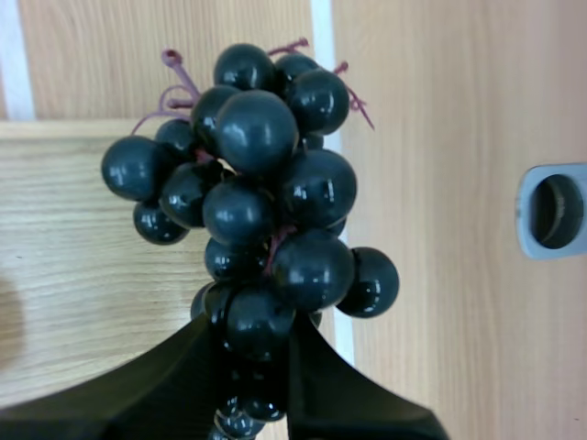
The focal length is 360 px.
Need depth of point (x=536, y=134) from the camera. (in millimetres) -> It's roughly 252 mm from the lens.
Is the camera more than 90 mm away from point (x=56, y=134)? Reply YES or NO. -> YES
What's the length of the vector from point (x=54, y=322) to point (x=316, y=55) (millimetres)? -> It comes to 209 mm.
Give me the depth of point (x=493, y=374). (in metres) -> Looks like 0.263 m.
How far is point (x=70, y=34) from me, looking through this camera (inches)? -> Somewhere near 7.1 in.
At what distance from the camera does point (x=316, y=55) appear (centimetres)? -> Its depth is about 21.2 cm.
